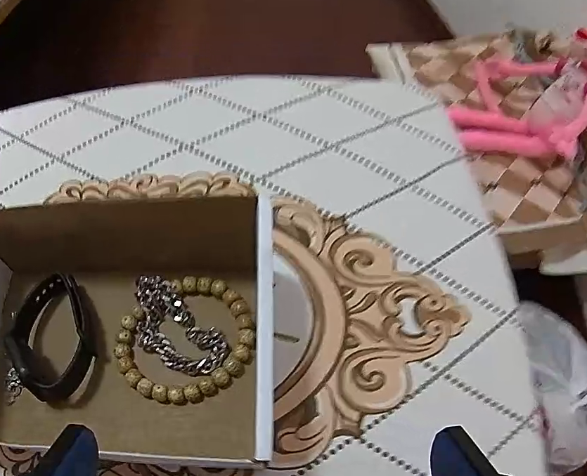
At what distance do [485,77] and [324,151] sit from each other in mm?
570

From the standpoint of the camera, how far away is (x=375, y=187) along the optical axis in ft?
0.992

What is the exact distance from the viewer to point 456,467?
8.7 centimetres

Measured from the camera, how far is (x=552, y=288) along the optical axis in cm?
71.8

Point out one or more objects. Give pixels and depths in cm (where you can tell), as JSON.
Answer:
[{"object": "table", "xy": [337, 142], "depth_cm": 32.4}, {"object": "black band", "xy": [53, 339]}]

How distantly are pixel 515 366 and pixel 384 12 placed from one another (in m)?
1.415

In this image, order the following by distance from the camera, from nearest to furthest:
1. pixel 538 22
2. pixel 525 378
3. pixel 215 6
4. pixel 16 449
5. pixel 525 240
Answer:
pixel 16 449
pixel 525 378
pixel 525 240
pixel 538 22
pixel 215 6

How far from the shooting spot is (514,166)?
25.24 inches

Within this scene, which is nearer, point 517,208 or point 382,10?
point 517,208

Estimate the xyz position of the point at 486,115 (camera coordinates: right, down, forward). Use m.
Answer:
(0.327, -0.219, 0.672)

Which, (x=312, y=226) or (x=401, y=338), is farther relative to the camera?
(x=312, y=226)

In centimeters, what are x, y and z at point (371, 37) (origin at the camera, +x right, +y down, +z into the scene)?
(24.6, -63.1, 123.7)

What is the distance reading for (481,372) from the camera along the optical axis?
233 millimetres

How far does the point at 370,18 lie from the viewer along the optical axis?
4.290 feet

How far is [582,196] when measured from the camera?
2.045 feet

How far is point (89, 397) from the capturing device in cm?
21.0

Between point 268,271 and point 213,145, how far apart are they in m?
0.168

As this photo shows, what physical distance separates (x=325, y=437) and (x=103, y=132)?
283 mm
